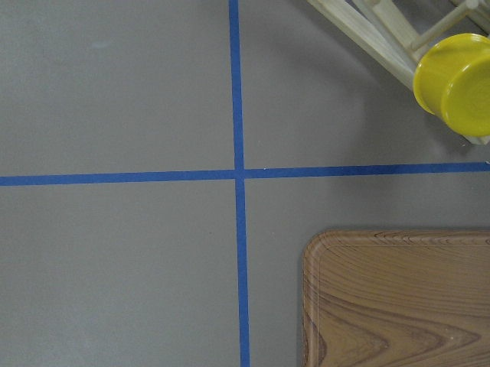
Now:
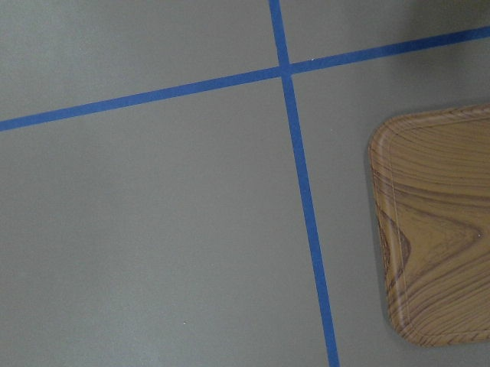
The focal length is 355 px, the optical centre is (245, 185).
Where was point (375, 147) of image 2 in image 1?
[308, 256]
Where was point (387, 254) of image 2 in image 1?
[306, 352]
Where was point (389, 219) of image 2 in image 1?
[311, 322]
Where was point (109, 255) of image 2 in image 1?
[50, 320]
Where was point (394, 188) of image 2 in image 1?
[319, 295]
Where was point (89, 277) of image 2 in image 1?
[27, 339]
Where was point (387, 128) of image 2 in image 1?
[319, 242]
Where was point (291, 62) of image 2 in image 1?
[245, 168]
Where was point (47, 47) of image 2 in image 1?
[20, 115]
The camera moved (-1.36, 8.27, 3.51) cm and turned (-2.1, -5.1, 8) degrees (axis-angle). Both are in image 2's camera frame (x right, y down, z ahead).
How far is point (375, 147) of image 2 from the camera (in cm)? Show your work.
In image 1: (308, 256)
Lens distortion: small
Corrected for the turn = (308, 256) rotated by (2.1, 5.1, -8) degrees = (349, 232)
Parallax in y = 232 - 147 = 85 px
Pixels from centre = 232 - 185 = 47 px
Depth = (focal length * move down - pixels from centre * move ahead) / parallax = (355 * 8.27 - 47 * 3.51) / 85 = (2935.85 - 164.97) / 85 = 2770.88 / 85 = 32.6 cm
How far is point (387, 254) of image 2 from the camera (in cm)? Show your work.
In image 1: (306, 352)
Lens distortion: small
Corrected for the turn = (306, 352) rotated by (2.1, 5.1, -8) degrees = (360, 328)
Parallax in y = 328 - 254 = 74 px
Pixels from centre = 328 - 185 = 143 px
Depth = (focal length * move down - pixels from centre * move ahead) / parallax = (355 * 8.27 - 143 * 3.51) / 74 = (2935.85 - 501.93) / 74 = 2433.92 / 74 = 32.9 cm
